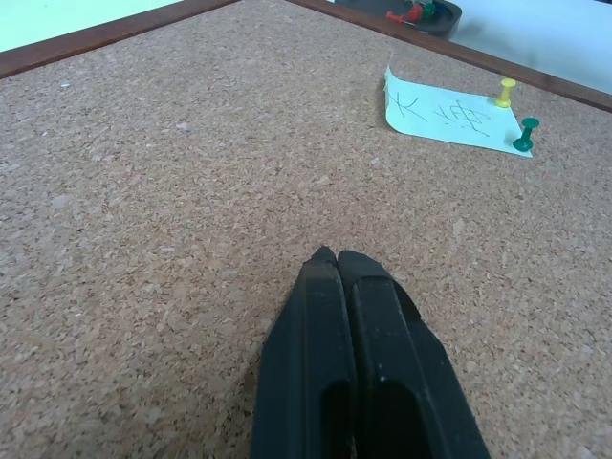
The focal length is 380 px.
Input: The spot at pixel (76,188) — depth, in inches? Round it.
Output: About 5 in.
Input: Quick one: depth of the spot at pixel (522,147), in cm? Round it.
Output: I'd say 16 cm.
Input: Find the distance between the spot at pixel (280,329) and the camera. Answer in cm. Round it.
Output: It's about 7 cm away.
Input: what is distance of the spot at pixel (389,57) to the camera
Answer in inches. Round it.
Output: 8 in or so.
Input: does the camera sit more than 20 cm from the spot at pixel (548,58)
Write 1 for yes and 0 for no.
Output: 1
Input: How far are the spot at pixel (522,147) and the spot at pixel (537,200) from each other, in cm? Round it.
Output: Somewhere around 3 cm.
